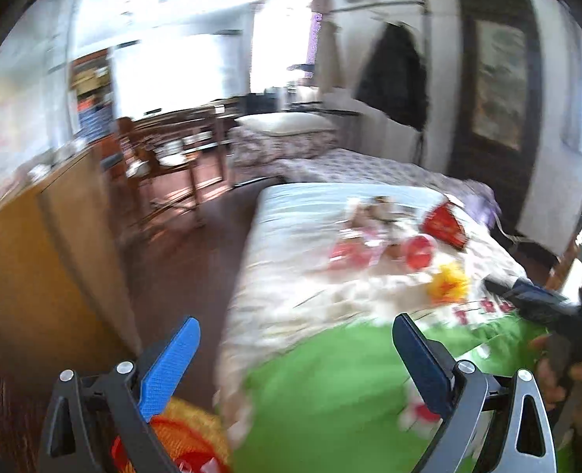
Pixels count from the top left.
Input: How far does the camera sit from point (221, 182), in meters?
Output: Approximately 2.229 meters
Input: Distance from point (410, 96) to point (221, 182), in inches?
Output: Approximately 70.4 inches
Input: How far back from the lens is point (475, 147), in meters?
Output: Approximately 1.115 meters
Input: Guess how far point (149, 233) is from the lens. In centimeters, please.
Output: Approximately 145.8 centimeters
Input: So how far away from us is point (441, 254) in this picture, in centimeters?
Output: Approximately 34.5 centimeters
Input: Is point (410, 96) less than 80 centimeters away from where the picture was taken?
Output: Nope
